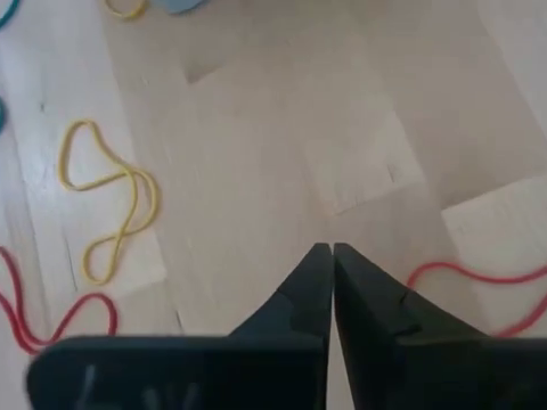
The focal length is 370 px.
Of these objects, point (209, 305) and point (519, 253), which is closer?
point (519, 253)

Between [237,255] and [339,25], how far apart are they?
12.4 centimetres

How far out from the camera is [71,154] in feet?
0.80

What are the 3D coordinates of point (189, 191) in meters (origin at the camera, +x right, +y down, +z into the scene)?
(-0.045, -0.007, 0.203)

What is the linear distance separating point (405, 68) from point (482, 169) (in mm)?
56

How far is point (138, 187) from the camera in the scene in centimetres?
21.8

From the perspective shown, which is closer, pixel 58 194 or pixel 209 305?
pixel 209 305

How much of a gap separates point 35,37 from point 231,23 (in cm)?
16.1

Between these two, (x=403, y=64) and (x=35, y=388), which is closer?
(x=35, y=388)

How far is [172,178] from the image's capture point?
0.21 meters

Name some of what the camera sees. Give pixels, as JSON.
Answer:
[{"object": "red band", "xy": [529, 289]}, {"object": "yellow band", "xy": [133, 196]}]

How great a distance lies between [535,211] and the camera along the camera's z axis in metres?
0.14

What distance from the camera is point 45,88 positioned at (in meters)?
0.26

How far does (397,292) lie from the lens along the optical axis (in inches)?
2.86

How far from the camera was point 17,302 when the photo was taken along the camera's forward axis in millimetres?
248

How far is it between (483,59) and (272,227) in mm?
118

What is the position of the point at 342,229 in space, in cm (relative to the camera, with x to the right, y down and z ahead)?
(3.2, 1.1, 16.7)

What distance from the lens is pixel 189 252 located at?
19.9 centimetres
